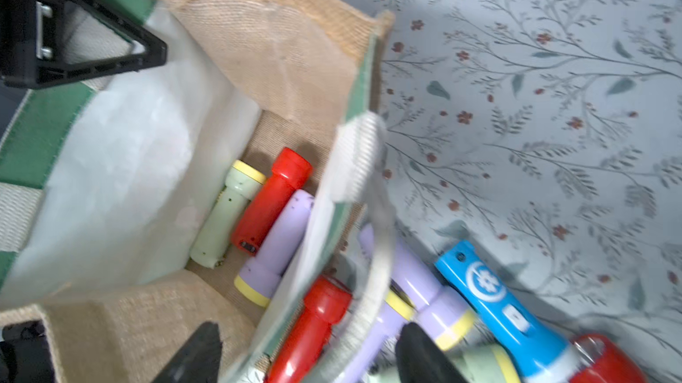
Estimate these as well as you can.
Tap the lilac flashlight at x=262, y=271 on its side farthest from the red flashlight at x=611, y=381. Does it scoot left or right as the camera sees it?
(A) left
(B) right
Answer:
B
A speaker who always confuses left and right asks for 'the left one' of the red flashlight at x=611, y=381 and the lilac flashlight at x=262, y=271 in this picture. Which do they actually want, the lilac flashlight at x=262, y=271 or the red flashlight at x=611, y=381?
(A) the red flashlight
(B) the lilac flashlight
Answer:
A
